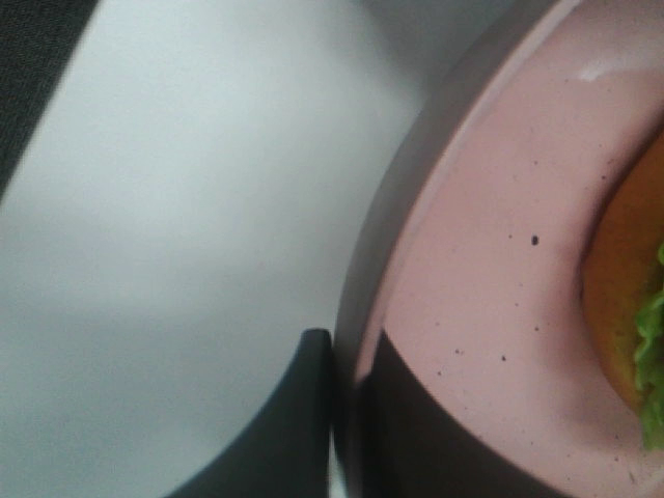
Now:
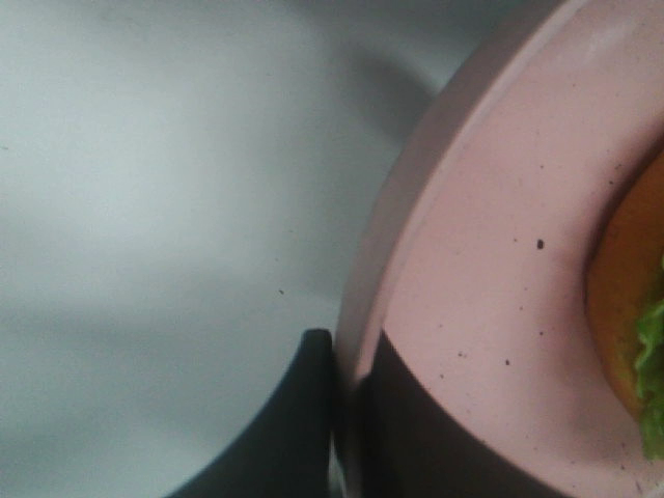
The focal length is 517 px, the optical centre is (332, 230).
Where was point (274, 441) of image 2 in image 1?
on the gripper
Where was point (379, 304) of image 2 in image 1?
moved
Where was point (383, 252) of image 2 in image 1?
moved
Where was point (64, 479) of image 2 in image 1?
hidden
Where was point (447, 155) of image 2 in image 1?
moved
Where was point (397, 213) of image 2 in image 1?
moved
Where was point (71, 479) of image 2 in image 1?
hidden
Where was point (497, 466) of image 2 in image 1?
on the gripper
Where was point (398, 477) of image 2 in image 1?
on the gripper
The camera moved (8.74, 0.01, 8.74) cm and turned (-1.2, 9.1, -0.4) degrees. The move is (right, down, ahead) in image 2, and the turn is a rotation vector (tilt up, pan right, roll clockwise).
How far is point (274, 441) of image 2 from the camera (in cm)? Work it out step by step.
Same point in image 1: it moves with the camera, so can't triangulate
Depth ≈ 7.4 cm
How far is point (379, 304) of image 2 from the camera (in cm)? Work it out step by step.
Same point in image 1: it moved, so can't triangulate
Depth ≈ 8.2 cm
